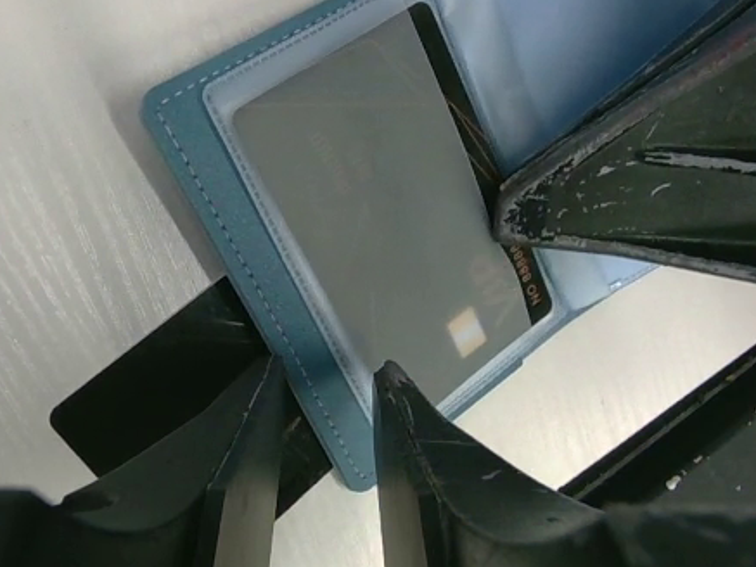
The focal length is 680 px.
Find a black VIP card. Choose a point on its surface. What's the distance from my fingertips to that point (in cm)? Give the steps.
Where the fingertips would meet: at (322, 378), depth ≈ 14.9 cm
Black VIP card: at (365, 147), depth ≈ 15.1 cm
Ahead = object depth − fingertip depth = 15.1 − 14.9 = 0.2 cm
Right of the fingertips ≈ 1.0 cm
Down from the fingertips ≈ -5.1 cm
Straight-line distance = √(ahead² + right² + down²) = √(0.2² + 1.0² + (-5.1)²) = 5.2 cm
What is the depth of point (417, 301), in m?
0.162
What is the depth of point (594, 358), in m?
0.197
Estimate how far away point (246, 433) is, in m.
0.099
